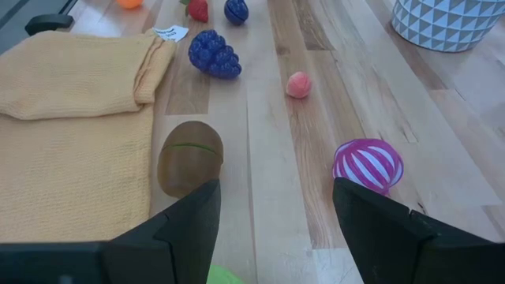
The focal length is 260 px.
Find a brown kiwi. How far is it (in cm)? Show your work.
Position in the image: (190, 161)
Endpoints: (158, 173), (220, 139)
Size in pixels = sqrt((220 - 158)^2 + (173 - 139)^2) = 71 px
Real size ≈ 5.6 cm
Depth = focal length * real size / size in pixels = 260 * 5.6 / 71 = 20.5 cm
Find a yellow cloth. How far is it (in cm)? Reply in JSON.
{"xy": [80, 80], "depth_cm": 27.8}
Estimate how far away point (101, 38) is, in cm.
33.2
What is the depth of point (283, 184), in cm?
23.1
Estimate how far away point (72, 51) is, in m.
0.310
